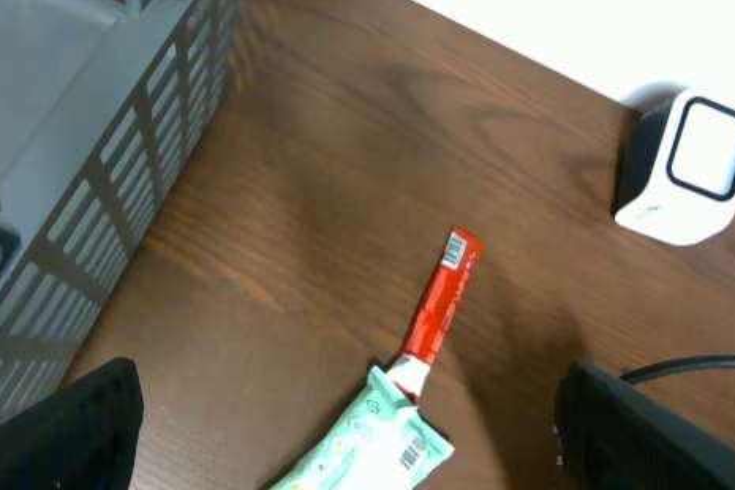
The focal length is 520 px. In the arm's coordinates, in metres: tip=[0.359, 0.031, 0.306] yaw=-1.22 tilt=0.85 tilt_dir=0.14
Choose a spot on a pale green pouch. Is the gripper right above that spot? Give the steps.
Pale green pouch: pixel (381, 449)
Spot straight below the gripper: (245, 398)
Gap right in the image: about 0.097 m
Gap up in the image: about -0.034 m
Image right, in the arm's axes = (cos(yaw), sin(yaw)) = (cos(-1.22), sin(-1.22)) = (0.344, -0.939)
Image up, in the arm's axes = (-sin(yaw), cos(yaw)) = (0.939, 0.344)
Move = gap right * image right + gap up * image up = 0.097 * (0.344, -0.939) + (-0.034) * (0.939, 0.344) = (0.001, -0.103) m
New position = tip + move = (0.359, 0.031) + (0.001, -0.103) = (0.360, -0.072) m
Length of the move = sqrt(0.001^2 + (-0.103)^2) = 0.103 m
Lined up (within 0.02 m)? 0.103 >= 0.02, so no
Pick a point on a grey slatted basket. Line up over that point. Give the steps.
Grey slatted basket: pixel (33, 48)
Spot straight below the gripper: (245, 398)
Gap right in the image: about -0.193 m
Gap up in the image: about 0.269 m
Image right, in the arm's axes = (cos(yaw), sin(yaw)) = (cos(-1.22), sin(-1.22)) = (0.344, -0.939)
Image up, in the arm's axes = (-sin(yaw), cos(yaw)) = (0.939, 0.344)
Move = gap right * image right + gap up * image up = -0.193 * (0.344, -0.939) + 0.269 * (0.939, 0.344) = (0.186, 0.274) m
New position = tip + move = (0.359, 0.031) + (0.186, 0.274) = (0.545, 0.305) m
Length of the move = sqrt(0.186^2 + 0.274^2) = 0.331 m
Lined up already (within 0.02 m)? 0.331 >= 0.02, so no
